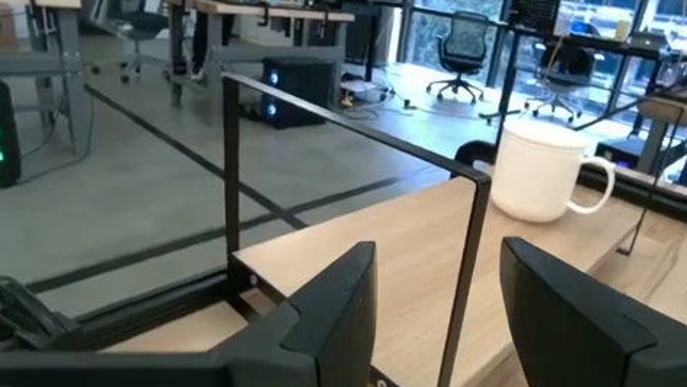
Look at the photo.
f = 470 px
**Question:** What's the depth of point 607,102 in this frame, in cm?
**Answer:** I'd say 390.3 cm.

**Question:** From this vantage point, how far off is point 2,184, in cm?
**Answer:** Point 2,184 sits about 242.9 cm away.

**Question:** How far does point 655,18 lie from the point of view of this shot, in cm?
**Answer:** Close to 352.3 cm.

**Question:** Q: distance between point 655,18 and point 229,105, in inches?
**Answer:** My estimate is 171.3 in.

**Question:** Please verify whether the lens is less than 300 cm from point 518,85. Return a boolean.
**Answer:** false

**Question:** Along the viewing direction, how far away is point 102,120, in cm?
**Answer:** Close to 336.3 cm.

